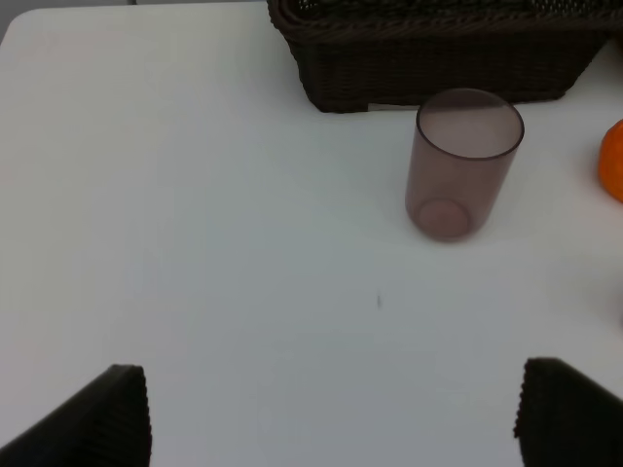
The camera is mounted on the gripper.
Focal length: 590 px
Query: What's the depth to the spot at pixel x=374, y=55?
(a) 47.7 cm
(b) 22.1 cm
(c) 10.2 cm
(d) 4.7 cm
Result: (a) 47.7 cm
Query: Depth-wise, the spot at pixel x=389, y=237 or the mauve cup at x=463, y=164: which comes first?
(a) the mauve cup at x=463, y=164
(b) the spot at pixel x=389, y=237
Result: (a) the mauve cup at x=463, y=164
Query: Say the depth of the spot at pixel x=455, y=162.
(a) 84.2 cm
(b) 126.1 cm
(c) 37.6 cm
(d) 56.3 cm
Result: (c) 37.6 cm
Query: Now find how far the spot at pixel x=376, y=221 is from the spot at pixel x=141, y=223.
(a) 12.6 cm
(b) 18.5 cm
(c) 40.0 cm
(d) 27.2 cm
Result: (b) 18.5 cm
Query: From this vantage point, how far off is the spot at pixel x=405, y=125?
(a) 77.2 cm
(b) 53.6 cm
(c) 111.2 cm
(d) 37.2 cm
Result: (b) 53.6 cm
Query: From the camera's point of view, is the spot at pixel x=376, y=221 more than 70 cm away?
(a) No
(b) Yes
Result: (a) No
